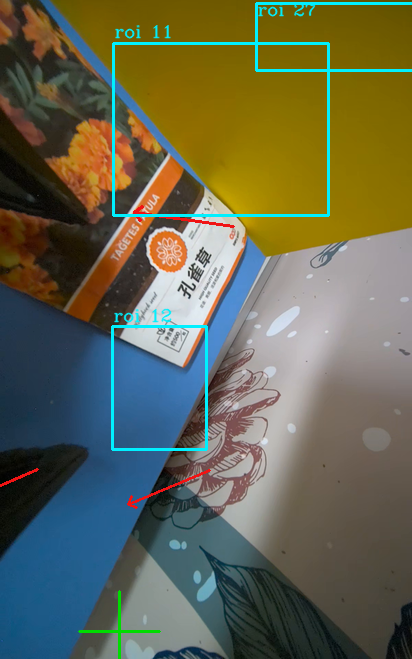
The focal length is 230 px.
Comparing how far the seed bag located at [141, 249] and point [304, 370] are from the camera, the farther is point [304, 370].
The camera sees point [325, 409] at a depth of 277 mm.
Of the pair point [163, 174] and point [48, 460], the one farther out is point [163, 174].
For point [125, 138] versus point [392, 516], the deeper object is point [392, 516].
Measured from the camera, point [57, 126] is 98 mm away.
